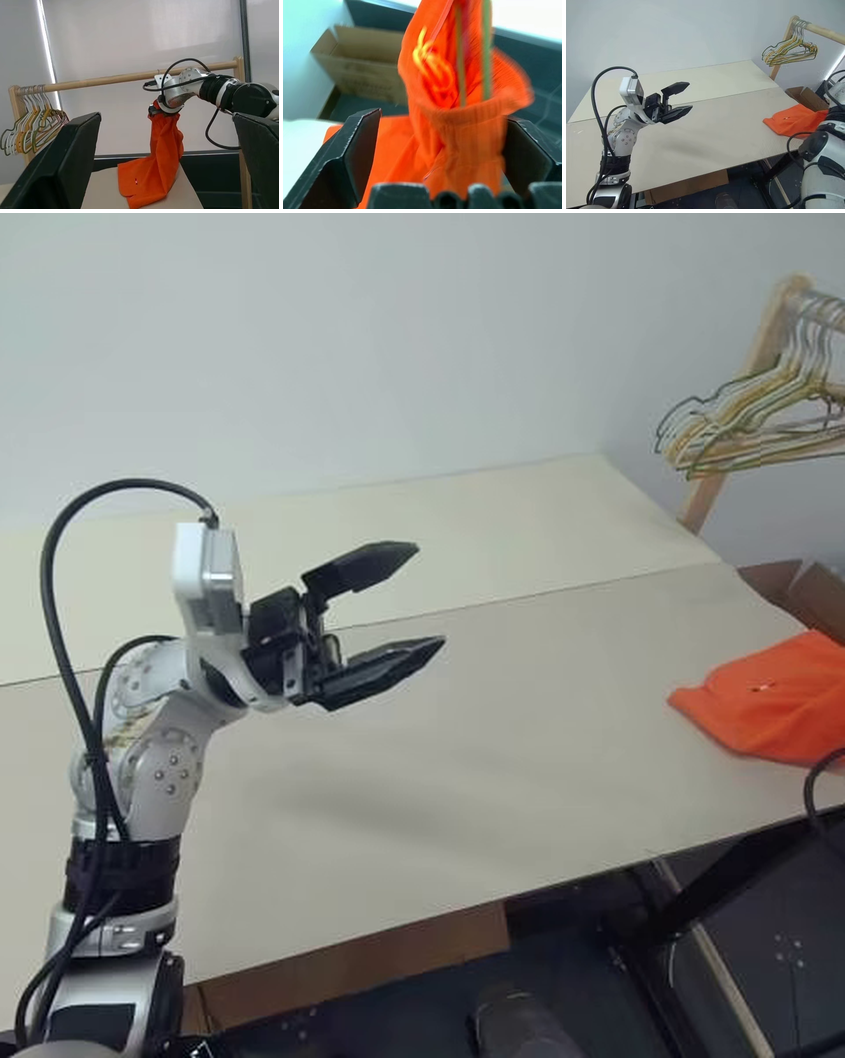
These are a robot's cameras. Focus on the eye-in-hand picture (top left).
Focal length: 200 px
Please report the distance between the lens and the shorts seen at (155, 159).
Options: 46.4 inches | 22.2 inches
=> 22.2 inches
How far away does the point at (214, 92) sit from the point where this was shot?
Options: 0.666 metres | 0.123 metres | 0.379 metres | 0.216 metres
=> 0.379 metres
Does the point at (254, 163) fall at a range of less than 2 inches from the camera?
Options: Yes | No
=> No
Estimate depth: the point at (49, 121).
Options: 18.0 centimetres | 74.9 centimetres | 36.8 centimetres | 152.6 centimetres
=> 74.9 centimetres
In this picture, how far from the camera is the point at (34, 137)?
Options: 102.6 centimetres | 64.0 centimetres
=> 64.0 centimetres
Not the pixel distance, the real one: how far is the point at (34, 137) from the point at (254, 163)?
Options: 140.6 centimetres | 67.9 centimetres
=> 67.9 centimetres
